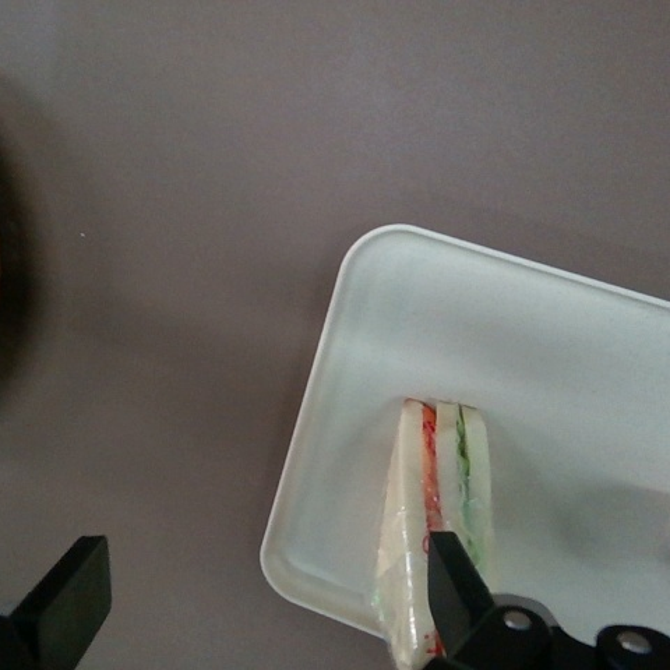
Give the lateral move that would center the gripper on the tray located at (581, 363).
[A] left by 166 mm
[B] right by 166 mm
B

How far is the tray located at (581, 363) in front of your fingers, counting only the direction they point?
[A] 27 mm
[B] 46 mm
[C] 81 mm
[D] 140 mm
D

